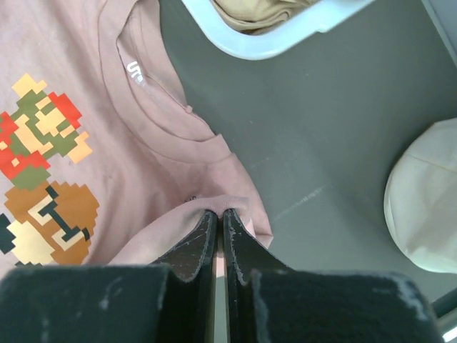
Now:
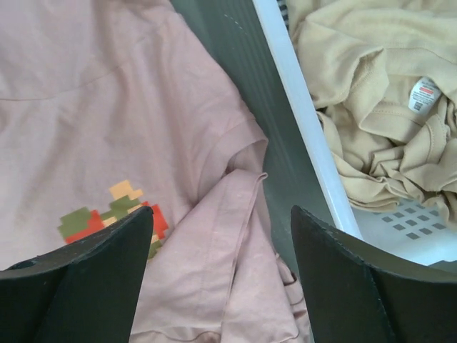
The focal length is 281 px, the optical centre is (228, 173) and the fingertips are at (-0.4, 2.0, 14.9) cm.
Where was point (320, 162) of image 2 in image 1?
out of view
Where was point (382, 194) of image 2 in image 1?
[273, 6]
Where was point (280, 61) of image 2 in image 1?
out of view
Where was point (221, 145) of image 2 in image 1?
[108, 10]
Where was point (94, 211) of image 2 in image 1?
[4, 113]
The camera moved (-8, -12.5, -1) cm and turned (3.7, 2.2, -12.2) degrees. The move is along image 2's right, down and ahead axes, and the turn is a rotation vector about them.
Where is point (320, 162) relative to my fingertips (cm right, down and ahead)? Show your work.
Same point in image 1: out of view, so can't triangulate
Depth by eye ≈ 18.0 cm
Right of the camera = (x − centre x) × depth ÷ focal length = (320 − 228) × 18.0 ÷ 281 = 5.9 cm
Down from the camera = (y − centre y) × depth ÷ focal length = (162 − 173) × 18.0 ÷ 281 = -0.7 cm
Offset = (right, down, depth) − fingertips = (5.9, -0.7, 18.0) − (-0.4, 2.0, 14.9) = (6.3, -2.7, 3.1) cm
Between the fingers? no
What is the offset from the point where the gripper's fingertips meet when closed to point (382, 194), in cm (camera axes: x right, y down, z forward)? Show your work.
Same point in image 1: (273, 6)
Lens distortion: small
Without the rotation = (273, 6) rotated by (-3.7, -2.2, 12.2) degrees = (292, 42)
Parallax in y = 42 − 194 = -152 px
Pixels from centre = 42 − 173 = -131 px
Depth = (focal length × move down − pixels from centre × move ahead) ÷ parallax = (281 × (-12.5) − (-131) × (-1)) ÷ (-152) = (-3512.5 − 131) ÷ (-152) = -3643.5 ÷ (-152) = 24.0 cm
Right of the camera = (x − centre x) × depth ÷ focal length = (382 − 228) × 24.0 ÷ 281 = 13.2 cm
Down from the camera = (y − centre y) × depth ÷ focal length = (194 − 173) × 24.0 ÷ 281 = 1.8 cm
Offset = (right, down, depth) − fingertips = (13.2, 1.8, 24.0) − (-0.4, 2.0, 14.9) = (13.6, -0.2, 9.1) cm
Between the fingers? no
